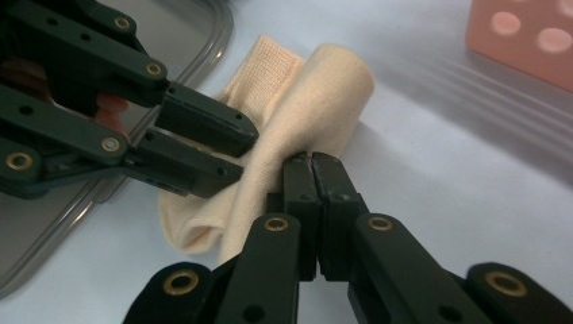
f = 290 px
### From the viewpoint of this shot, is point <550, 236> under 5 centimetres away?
no

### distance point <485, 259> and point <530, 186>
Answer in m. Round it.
Best guess: 0.03 metres.

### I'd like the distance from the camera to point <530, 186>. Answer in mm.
101 millimetres, roughly.

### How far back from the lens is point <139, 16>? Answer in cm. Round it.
I'd estimate 21 centimetres.

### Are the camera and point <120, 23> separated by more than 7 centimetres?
yes

